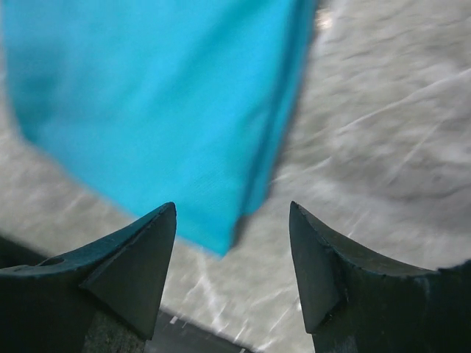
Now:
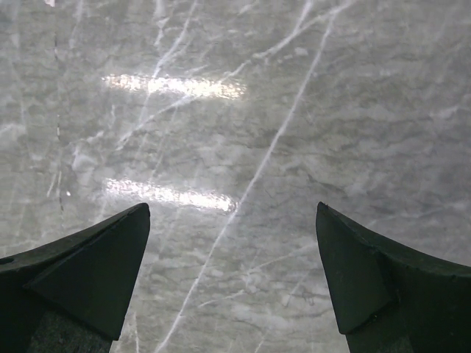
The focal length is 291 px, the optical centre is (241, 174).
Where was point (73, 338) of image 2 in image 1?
on the gripper
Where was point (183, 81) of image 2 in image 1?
out of view
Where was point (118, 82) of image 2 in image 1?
out of view
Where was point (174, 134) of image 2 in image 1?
out of view
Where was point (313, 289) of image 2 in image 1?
[441, 154]
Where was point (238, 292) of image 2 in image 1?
[323, 162]
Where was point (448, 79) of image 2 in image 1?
out of view
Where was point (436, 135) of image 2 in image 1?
out of view
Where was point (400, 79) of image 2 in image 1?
out of view
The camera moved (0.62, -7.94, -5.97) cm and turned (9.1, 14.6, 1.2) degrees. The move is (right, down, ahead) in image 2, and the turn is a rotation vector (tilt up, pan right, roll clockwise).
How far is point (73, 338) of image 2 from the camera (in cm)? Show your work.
Same point in image 1: it moves with the camera, so can't triangulate
Depth ≈ 8.4 cm
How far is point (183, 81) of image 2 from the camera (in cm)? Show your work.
Same point in image 1: out of view, so can't triangulate
Depth ≈ 22.1 cm
